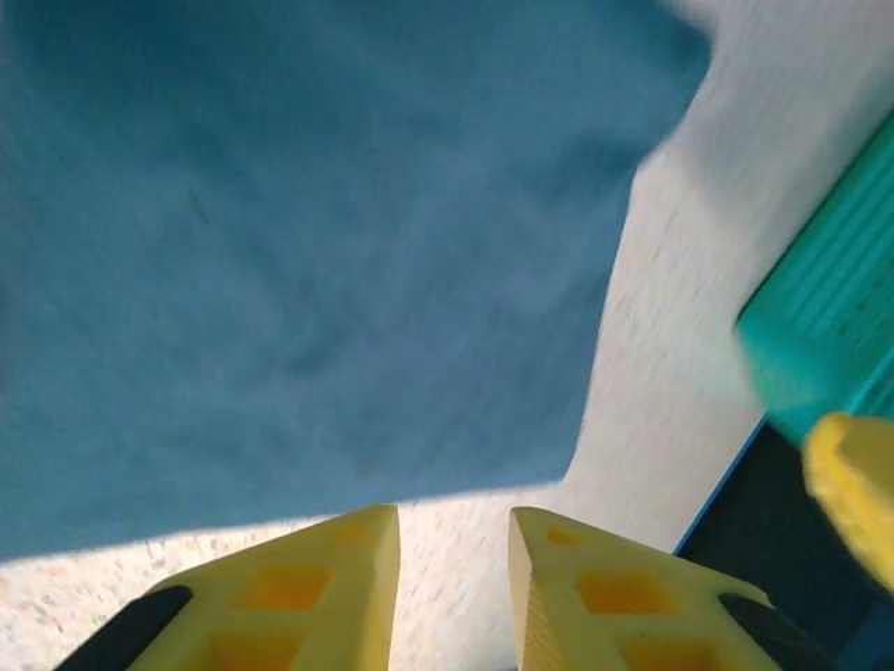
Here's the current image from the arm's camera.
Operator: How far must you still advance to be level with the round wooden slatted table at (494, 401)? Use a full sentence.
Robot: No round wooden slatted table in view, so I can't say.
